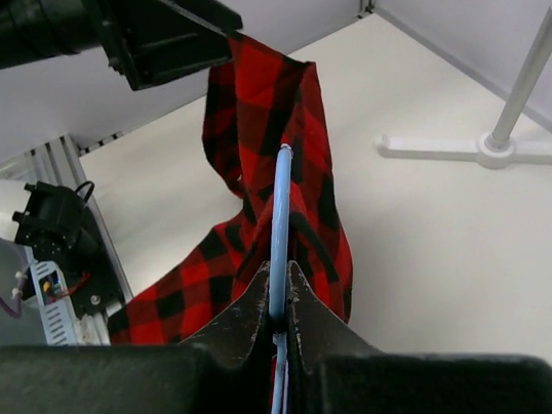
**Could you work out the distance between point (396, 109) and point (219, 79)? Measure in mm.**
Close to 432 mm.

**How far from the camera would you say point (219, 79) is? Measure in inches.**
It's 16.0 in away.

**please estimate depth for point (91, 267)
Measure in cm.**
61.9 cm or so.

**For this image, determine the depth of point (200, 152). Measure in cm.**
It's 74.1 cm away.

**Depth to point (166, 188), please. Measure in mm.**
Close to 706 mm.

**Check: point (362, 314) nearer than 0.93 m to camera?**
Yes.

